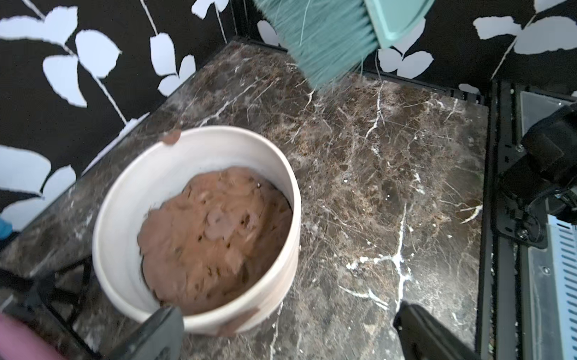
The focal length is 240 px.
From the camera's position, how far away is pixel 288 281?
281mm

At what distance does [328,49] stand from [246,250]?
0.203m

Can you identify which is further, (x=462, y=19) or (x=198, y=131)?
(x=462, y=19)

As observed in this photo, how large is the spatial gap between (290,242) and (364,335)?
0.201m

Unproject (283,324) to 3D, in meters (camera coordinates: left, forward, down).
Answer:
(0.007, 0.327, 0.187)

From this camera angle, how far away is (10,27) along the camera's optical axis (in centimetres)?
35.2

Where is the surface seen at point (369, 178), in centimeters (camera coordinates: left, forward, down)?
(-15.3, 45.0, -0.3)

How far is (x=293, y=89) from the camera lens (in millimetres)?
601

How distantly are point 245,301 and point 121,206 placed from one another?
6.93 inches

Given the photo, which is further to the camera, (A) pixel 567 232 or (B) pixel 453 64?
(B) pixel 453 64

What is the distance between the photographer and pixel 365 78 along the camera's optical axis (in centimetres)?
61.5

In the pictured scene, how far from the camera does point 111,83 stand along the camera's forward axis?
19.79 inches

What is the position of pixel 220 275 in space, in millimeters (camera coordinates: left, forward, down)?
(74, 256, 97)

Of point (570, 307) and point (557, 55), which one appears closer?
point (570, 307)

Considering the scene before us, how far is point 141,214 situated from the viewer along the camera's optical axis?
288 millimetres

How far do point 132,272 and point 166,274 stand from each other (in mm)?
34

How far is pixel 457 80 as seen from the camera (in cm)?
62.6

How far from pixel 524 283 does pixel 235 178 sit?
1.437 ft

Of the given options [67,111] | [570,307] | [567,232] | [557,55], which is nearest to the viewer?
[570,307]

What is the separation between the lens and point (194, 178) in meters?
0.326

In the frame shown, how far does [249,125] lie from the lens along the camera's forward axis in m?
0.539

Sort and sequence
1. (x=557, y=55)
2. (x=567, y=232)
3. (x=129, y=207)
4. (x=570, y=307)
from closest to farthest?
(x=129, y=207)
(x=570, y=307)
(x=567, y=232)
(x=557, y=55)

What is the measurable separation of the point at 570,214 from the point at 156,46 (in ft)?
2.857
